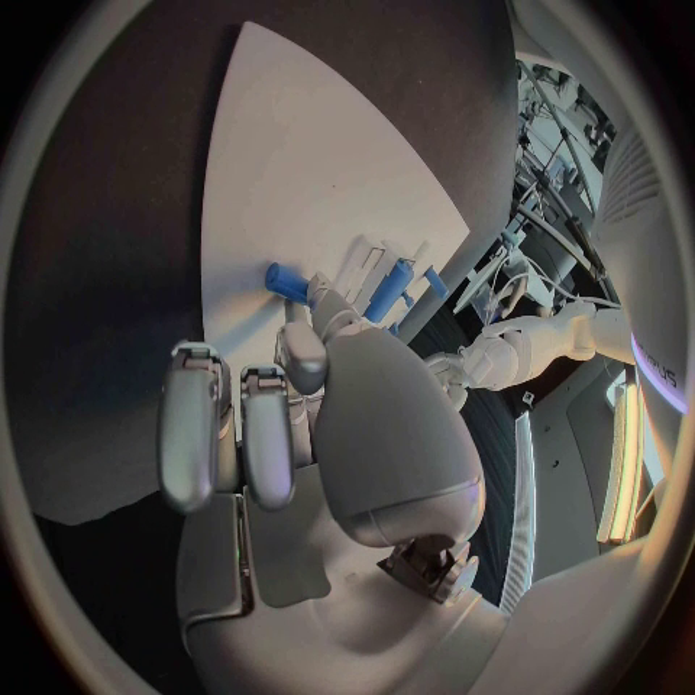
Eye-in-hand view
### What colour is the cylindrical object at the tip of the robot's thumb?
The cylindrical object is blue.

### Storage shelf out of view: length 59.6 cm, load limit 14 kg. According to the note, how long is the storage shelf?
59.6 cm

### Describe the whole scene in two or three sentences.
A grey robotic hand is seen up close through a round, fisheye-like view, reaching over a flat surface with a few small parts on it. Another robot arm and part of a robot's body are visible on the right. Cables, metal supports and a bright strip of light can be seen in the background.

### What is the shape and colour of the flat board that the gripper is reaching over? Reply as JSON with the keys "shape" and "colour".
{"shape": "roughly triangular with a curved edge", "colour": "white"}

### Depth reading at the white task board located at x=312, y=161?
Around 7.9 cm

